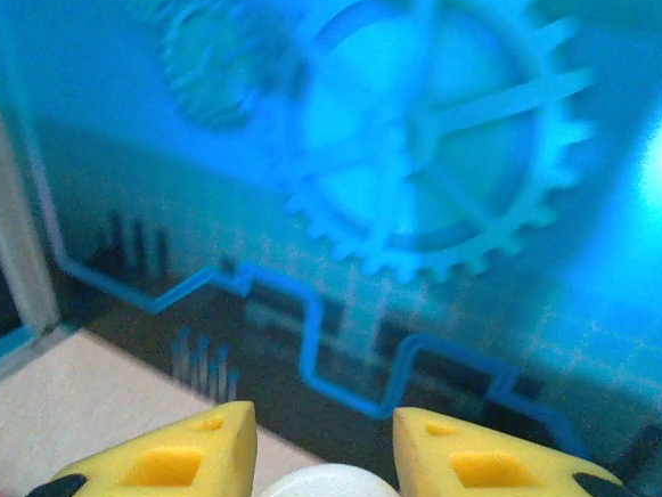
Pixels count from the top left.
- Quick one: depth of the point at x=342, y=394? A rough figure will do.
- Roughly 57 cm.
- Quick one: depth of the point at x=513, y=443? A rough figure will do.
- Roughly 7 cm.
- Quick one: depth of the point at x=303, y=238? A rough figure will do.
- Roughly 49 cm.
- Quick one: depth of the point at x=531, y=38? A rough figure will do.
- Roughly 32 cm.
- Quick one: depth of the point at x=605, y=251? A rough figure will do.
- Roughly 36 cm.
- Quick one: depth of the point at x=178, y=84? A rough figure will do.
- Roughly 48 cm.
